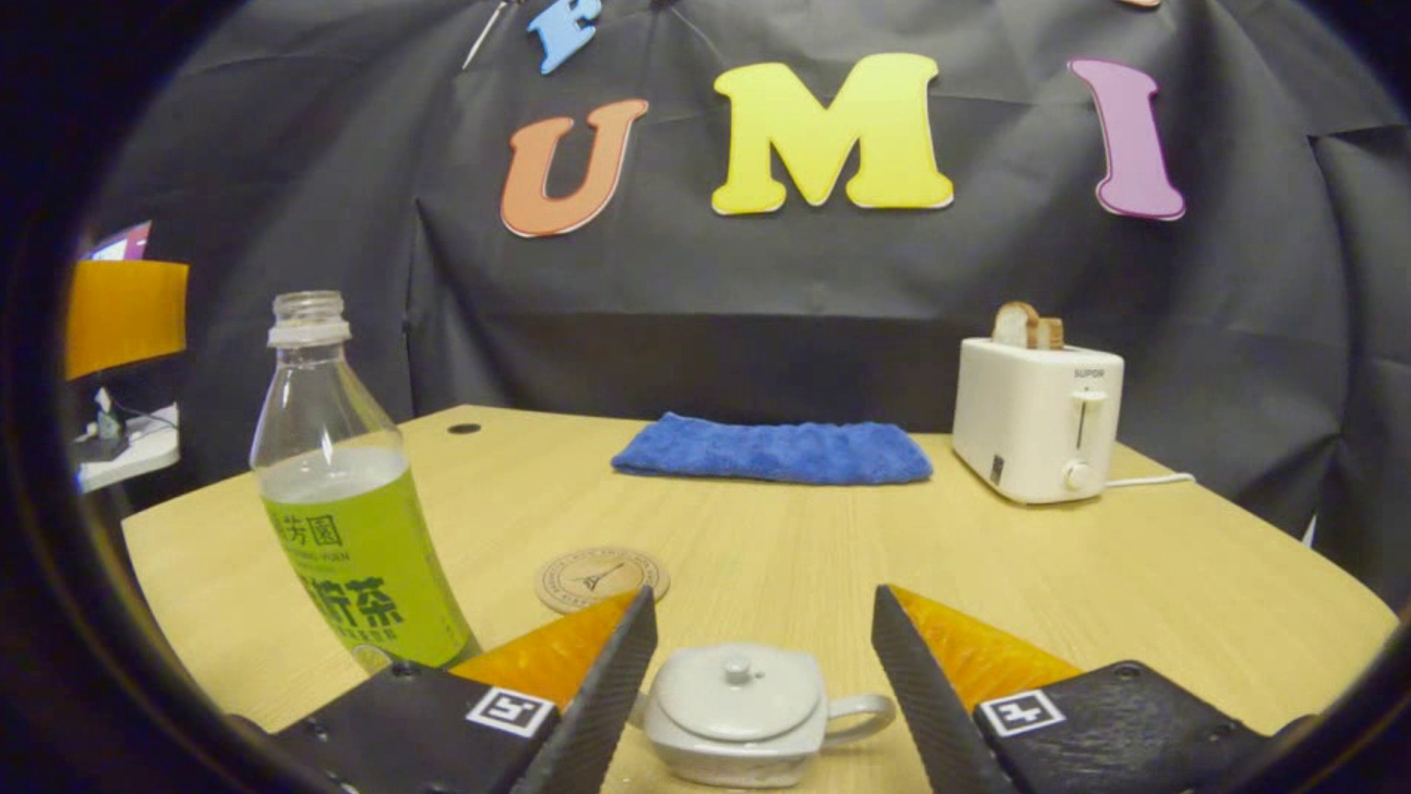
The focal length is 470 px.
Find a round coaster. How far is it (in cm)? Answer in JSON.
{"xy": [601, 578], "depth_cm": 27.5}
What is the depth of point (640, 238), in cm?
68.6
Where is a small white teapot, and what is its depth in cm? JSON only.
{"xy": [739, 713], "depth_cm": 10.2}
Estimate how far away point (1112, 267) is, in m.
0.496
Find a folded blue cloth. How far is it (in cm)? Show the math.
Pixel: (773, 450)
Edge pixels: (629, 443), (927, 458)
Span in pixels = √((927 − 629)² + (458 − 443)²) = 298 px
Physical span ≈ 34.8 cm
Distance = focal length × physical span ÷ span in pixels = 470 × 34.8 ÷ 298 = 54.9 cm
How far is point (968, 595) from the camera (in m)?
0.261
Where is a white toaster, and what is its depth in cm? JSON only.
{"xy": [1037, 416], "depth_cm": 37.5}
